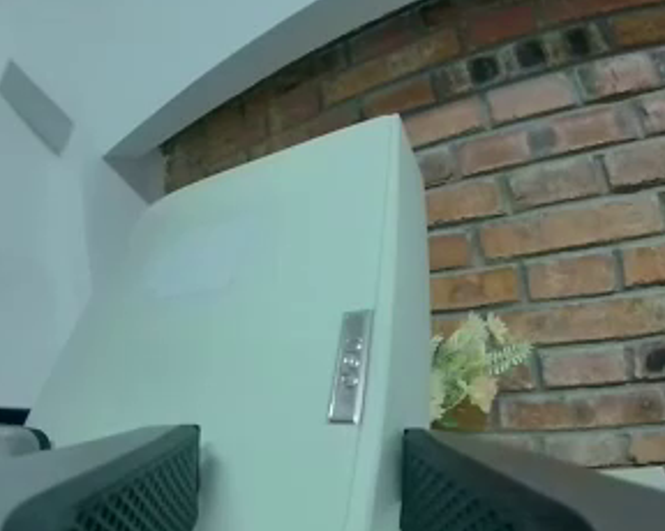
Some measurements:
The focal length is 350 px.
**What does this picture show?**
A gripper's two dark fingers are in front of a large white box-like object with a metal plate on it, with a brick wall and some pale flowers behind.

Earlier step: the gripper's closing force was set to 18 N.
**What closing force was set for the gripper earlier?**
18 N

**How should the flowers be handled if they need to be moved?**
Gently, holding the base rather than the petals.

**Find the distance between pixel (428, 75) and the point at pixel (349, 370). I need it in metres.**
0.495 m

